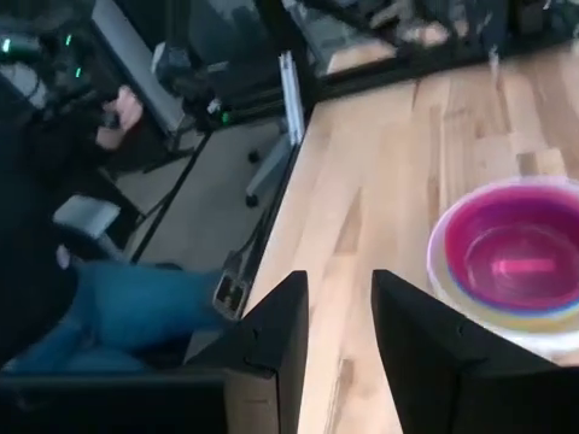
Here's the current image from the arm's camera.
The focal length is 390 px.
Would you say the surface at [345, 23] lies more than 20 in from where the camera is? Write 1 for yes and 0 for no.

1

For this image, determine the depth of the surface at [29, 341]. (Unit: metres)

Estimated at 0.819 m.

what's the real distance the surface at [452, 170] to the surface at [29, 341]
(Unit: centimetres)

Estimated: 86.9 cm.

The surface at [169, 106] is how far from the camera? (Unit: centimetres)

The depth is 313.4 cm.

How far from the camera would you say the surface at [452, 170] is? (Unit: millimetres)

482 mm from the camera.

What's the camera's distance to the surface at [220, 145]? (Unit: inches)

The surface at [220, 145] sits about 111.1 in away.

